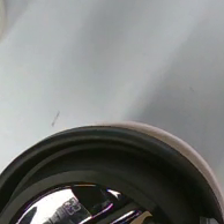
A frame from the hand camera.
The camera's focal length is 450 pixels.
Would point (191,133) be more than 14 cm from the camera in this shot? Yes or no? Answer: Yes
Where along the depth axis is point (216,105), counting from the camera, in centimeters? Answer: Around 28.6 cm.
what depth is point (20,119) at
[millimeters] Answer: Its depth is about 314 mm.
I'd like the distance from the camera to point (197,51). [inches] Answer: Somewhere near 11.5 in.
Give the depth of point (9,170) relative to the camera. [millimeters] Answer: The camera is 164 mm from point (9,170).
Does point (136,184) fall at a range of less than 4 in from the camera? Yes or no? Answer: No
